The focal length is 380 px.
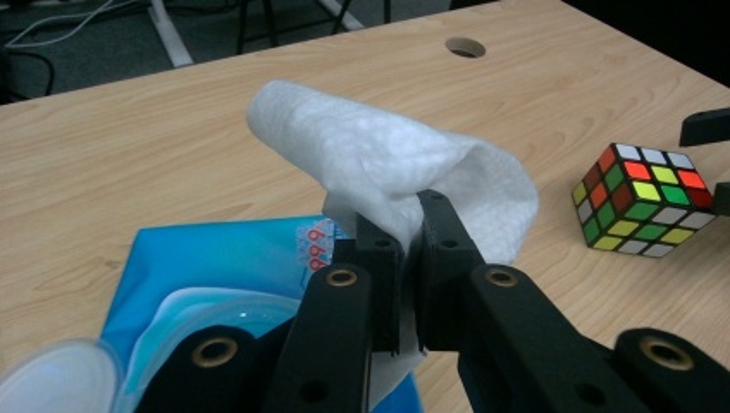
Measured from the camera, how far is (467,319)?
75 mm

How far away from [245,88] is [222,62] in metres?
0.052

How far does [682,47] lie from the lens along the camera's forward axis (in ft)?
1.744

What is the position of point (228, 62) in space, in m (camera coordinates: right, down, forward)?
(-0.141, -0.149, 0.383)

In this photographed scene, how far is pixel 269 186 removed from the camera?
28.4 centimetres

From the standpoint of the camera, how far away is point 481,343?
69 millimetres

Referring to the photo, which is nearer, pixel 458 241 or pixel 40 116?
pixel 458 241

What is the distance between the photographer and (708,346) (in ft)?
0.771

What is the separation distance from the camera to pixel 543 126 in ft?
1.196

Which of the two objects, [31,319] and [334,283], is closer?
[334,283]

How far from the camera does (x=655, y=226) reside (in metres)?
0.248

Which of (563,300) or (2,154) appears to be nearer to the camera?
(563,300)

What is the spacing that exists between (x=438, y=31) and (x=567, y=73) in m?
0.162

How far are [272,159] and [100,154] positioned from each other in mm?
132

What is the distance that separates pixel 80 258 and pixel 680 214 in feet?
1.255

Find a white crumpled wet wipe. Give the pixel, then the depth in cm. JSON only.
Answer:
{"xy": [388, 162], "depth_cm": 9.4}

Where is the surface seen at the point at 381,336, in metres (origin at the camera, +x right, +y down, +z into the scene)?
(0.004, 0.028, 0.082)

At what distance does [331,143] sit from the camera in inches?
3.64
